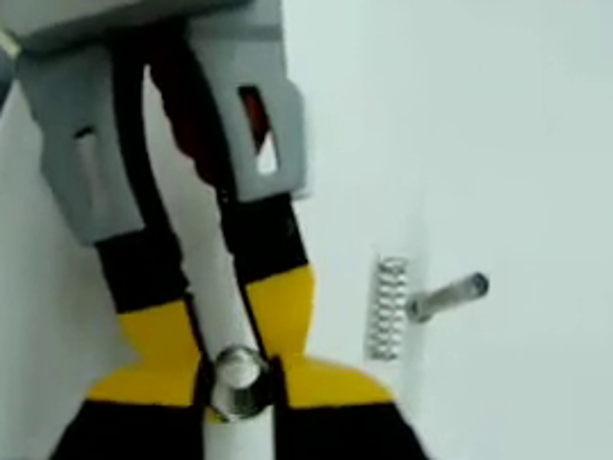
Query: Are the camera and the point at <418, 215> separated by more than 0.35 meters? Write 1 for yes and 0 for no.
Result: 0
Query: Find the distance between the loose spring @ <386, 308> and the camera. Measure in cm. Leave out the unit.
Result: 24.4
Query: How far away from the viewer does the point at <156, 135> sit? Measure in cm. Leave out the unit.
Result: 24.6
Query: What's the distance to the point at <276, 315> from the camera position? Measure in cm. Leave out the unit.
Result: 14.1
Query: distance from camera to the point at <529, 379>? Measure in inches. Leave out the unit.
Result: 9.9
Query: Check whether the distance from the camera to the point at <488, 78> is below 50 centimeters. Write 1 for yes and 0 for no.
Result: 1
